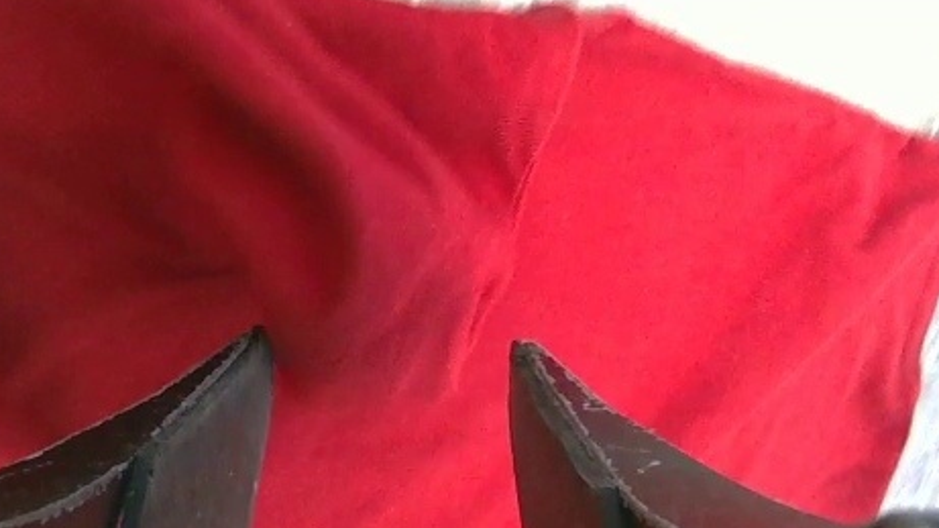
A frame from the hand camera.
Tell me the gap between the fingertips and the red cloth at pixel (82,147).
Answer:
About 0.070 m.
